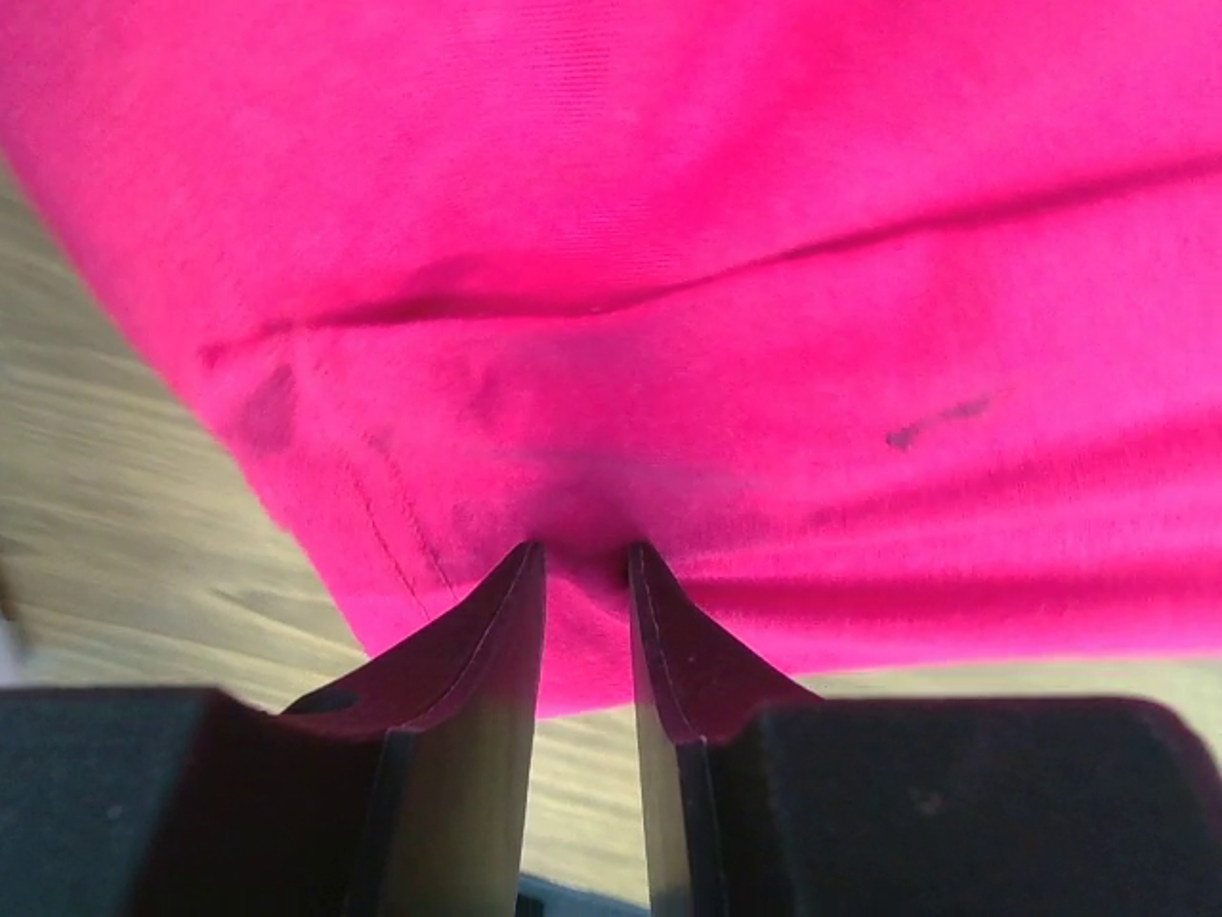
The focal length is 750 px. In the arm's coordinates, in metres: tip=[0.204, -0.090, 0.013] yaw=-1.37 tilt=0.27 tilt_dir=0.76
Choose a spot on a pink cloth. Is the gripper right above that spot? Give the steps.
Pink cloth: at (825, 297)
Going straight down, the gripper lands at: (584, 561)
Gap right in the image: about 0.038 m
Gap up in the image: about 0.057 m
Image right, in the arm's axes = (cos(yaw), sin(yaw)) = (cos(-1.37), sin(-1.37)) = (0.199, -0.980)
Image up, in the arm's axes = (-sin(yaw), cos(yaw)) = (0.980, 0.199)
Move = gap right * image right + gap up * image up = 0.038 * (0.199, -0.980) + 0.057 * (0.980, 0.199) = (0.063, -0.026) m
Goal = tip + move = (0.204, -0.090) + (0.063, -0.026) = (0.267, -0.116) m
Distance to move = sqrt(0.063^2 + (-0.026)^2) = 0.068 m
Lined up (within 0.02 m)? 0.068 >= 0.02, so no
